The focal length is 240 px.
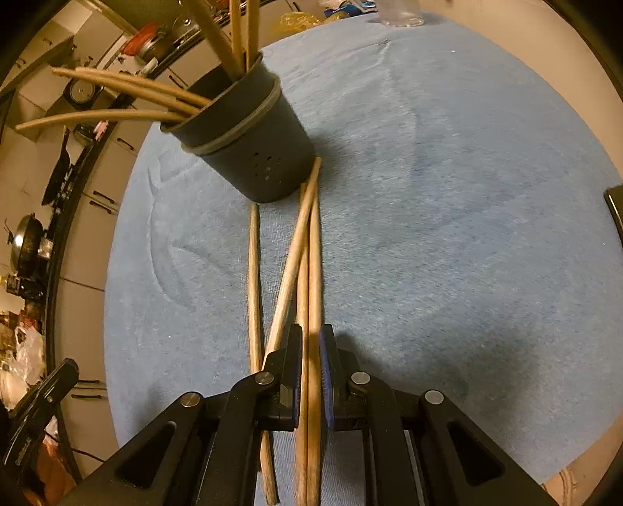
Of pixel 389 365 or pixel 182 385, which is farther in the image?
pixel 182 385

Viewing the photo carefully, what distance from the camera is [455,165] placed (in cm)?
13.4

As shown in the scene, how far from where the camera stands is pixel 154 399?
0.602 ft

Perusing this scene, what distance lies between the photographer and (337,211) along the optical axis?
0.524 ft

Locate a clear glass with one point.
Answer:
(401, 15)

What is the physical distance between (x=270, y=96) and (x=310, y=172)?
7.3 centimetres

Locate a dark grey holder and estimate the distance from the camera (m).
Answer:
[253, 143], 0.126 m

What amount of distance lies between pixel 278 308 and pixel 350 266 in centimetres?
5.1

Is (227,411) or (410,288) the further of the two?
(410,288)

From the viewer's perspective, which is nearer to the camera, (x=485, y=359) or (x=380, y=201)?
(x=485, y=359)

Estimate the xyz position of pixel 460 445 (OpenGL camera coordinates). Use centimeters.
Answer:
(4.8, -5.5, -4.7)

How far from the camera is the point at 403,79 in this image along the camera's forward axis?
0.564ft

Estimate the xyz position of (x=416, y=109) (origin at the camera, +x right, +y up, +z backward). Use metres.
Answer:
(0.095, 0.138, -0.157)

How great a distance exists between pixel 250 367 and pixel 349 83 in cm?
28.3

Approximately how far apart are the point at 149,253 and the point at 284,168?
0.650 feet

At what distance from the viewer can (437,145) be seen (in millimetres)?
143

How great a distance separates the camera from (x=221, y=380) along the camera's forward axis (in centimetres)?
15.9

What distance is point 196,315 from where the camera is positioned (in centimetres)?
18.4

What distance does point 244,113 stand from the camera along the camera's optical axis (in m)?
0.11
